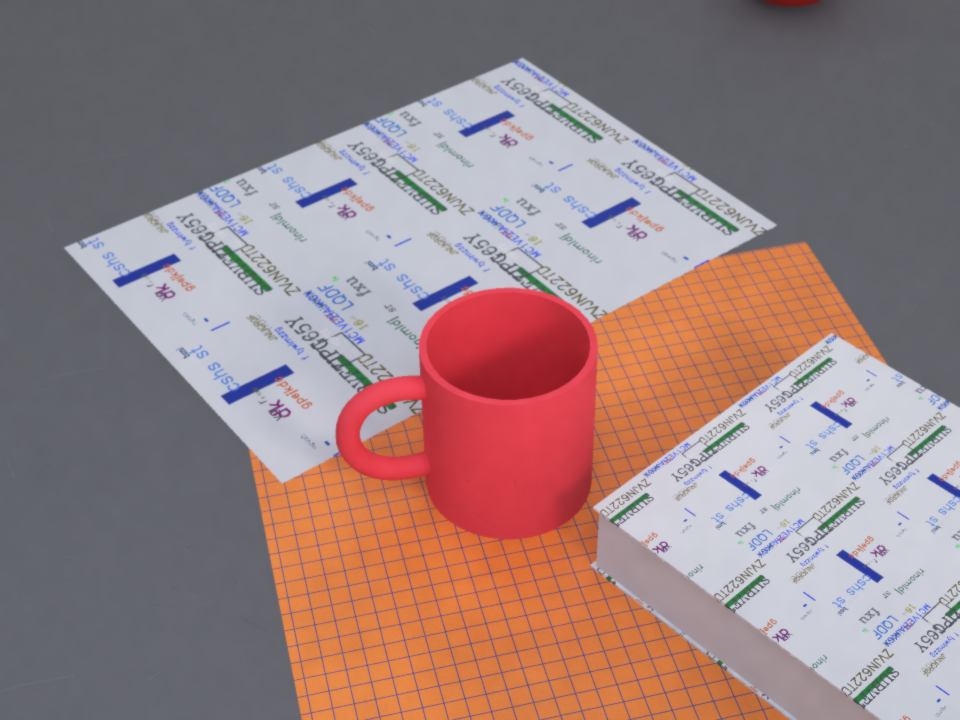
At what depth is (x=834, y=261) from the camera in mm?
780

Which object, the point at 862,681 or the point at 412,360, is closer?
the point at 862,681

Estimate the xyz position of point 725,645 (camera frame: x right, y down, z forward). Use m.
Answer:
(0.092, 0.107, 0.588)

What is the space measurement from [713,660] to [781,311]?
214 mm

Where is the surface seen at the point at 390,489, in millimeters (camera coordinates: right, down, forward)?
(-38, 55, 667)

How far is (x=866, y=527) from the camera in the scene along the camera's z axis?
60.0cm

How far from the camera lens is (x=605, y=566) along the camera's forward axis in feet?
2.057

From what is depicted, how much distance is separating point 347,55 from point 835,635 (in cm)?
51.0

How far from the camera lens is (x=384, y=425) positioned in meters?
0.696

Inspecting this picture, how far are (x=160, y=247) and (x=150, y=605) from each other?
23.5 centimetres

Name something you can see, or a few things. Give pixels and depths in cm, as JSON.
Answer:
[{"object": "mug", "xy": [494, 441], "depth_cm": 60.8}]

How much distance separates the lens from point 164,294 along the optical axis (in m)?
0.767

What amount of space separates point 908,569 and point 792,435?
7.9 centimetres

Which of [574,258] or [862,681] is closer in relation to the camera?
[862,681]

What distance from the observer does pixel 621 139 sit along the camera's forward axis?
2.829 feet

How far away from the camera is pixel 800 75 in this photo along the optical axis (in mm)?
910

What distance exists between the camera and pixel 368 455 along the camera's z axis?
638mm

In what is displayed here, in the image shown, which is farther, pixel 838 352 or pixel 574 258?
pixel 574 258
